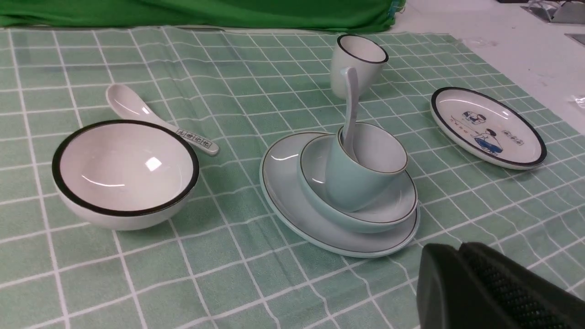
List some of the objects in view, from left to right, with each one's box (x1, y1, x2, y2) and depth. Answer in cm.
1. white spoon: [106, 84, 219, 156]; 45.2 cm
2. light blue plate: [260, 132, 420, 258]; 42.9 cm
3. light blue bowl: [297, 134, 418, 233]; 43.3 cm
4. light blue cup: [325, 122, 408, 212]; 38.9 cm
5. white spoon: [341, 67, 359, 161]; 37.1 cm

